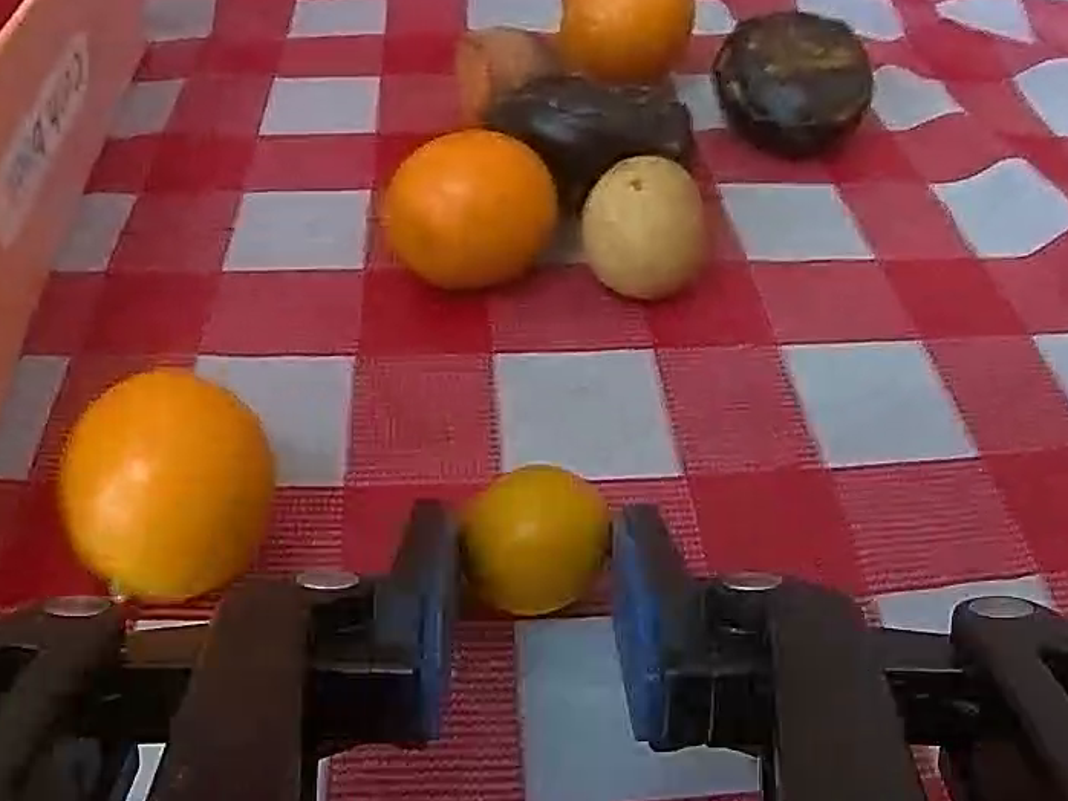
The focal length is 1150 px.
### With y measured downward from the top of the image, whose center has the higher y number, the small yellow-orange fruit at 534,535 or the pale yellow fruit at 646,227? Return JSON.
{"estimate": "the small yellow-orange fruit"}

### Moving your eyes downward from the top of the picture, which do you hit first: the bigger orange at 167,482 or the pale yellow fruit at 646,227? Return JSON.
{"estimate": "the pale yellow fruit"}

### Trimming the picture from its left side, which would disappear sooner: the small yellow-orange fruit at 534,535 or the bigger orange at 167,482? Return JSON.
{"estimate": "the bigger orange"}

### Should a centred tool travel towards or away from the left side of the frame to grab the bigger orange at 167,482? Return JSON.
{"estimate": "towards"}

